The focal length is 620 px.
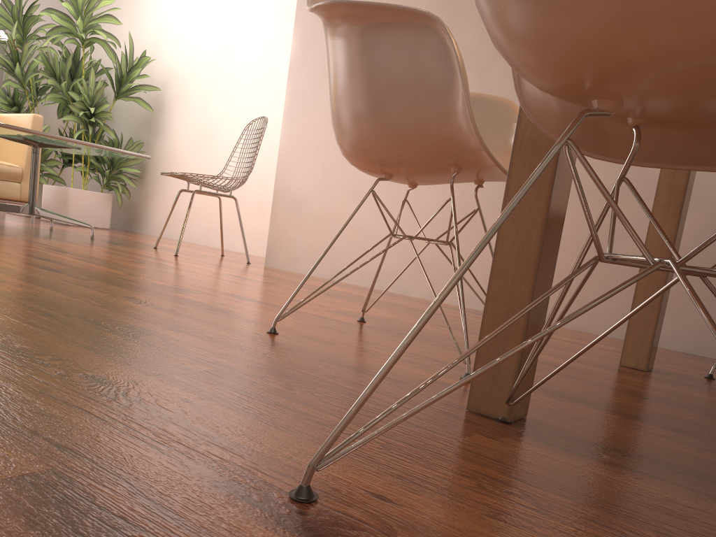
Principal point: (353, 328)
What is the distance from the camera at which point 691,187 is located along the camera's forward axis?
1695 millimetres

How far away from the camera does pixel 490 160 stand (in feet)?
4.08

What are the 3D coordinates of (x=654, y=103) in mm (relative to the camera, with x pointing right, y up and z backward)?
(268, 200, -549)

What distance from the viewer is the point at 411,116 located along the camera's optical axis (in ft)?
4.21

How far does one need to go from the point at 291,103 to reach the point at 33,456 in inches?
128

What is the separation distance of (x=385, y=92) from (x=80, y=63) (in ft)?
16.6

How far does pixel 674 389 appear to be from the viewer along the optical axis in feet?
4.92

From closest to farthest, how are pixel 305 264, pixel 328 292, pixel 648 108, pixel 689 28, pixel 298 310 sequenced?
pixel 689 28 < pixel 648 108 < pixel 298 310 < pixel 328 292 < pixel 305 264

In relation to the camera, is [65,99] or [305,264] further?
[65,99]

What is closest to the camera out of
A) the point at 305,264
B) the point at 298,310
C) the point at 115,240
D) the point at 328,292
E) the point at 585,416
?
the point at 585,416

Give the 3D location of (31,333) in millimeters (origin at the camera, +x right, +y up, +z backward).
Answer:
(-575, -10, -1103)

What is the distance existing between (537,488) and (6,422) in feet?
1.96

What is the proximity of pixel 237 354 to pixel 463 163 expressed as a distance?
2.10 feet

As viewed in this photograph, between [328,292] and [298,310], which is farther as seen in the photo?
[328,292]

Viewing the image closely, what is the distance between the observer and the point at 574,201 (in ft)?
8.50

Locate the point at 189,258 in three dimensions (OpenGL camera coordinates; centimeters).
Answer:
(-92, 39, -347)

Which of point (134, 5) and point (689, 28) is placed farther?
point (134, 5)

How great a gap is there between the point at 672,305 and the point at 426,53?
1.65 m

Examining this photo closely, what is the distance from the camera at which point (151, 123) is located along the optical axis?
5527mm

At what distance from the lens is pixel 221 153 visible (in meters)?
4.97

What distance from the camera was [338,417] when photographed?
0.87 meters

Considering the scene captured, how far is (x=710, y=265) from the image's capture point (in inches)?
90.3

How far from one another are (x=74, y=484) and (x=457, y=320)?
6.18 ft
